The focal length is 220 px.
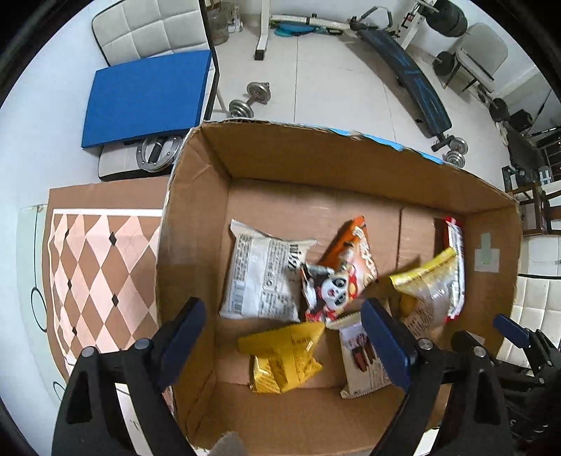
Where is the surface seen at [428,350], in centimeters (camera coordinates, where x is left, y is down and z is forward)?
(-5.7, 4.4, 6.2)

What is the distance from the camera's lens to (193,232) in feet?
0.49

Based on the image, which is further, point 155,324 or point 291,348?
point 155,324

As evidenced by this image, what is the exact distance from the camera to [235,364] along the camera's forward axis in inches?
8.21

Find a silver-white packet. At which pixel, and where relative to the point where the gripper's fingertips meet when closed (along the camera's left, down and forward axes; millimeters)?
(259, 277), offset (21, 1, 61)

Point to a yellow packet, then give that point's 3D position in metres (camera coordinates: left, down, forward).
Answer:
[284,354], at (-0.001, 0.104, 0.172)

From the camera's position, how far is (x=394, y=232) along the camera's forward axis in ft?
0.73

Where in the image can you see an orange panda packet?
(351, 267)

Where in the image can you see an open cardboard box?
(196, 246)

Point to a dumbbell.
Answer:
(254, 97)

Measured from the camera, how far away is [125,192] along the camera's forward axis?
0.22 metres

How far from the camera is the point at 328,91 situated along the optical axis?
1.00 metres

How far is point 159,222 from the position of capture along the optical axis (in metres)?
0.22

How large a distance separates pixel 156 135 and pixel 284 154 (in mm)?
540

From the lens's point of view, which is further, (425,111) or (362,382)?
(425,111)

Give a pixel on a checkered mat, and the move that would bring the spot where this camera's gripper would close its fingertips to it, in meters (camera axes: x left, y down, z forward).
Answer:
(98, 274), offset (0.250, 0.015, 0.080)

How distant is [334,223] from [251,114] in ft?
3.05

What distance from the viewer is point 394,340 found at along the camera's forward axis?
7.2 centimetres

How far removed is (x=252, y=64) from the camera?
1003mm

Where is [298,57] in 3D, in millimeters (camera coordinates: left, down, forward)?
(-100, -1149, 1019)

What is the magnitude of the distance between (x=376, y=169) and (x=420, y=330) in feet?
0.55

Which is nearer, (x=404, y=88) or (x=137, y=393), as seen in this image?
(x=137, y=393)

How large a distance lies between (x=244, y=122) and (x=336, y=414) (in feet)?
0.86
